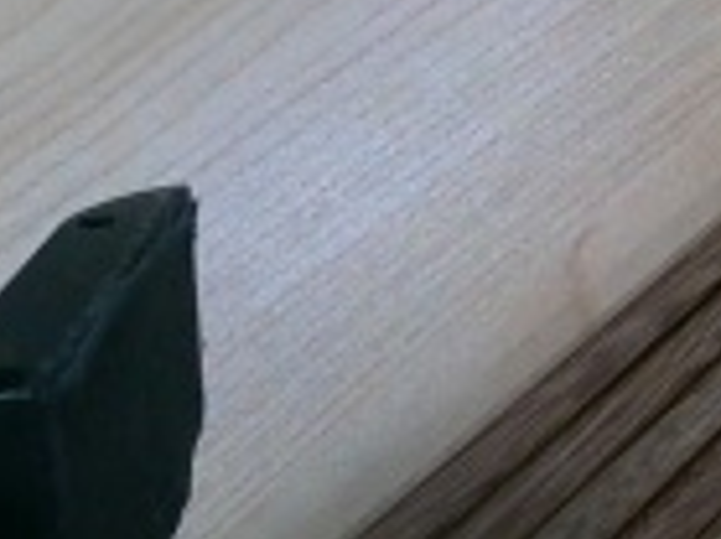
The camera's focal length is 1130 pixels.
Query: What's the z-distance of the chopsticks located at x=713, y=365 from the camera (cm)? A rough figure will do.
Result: ~14 centimetres
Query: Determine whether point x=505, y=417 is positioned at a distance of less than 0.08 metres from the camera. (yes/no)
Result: no
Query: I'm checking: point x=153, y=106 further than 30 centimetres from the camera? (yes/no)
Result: no
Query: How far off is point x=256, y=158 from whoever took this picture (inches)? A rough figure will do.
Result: ~6 inches
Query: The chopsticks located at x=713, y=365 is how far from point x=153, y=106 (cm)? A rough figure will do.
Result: ~8 centimetres
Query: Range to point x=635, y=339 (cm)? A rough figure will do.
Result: ~14 centimetres
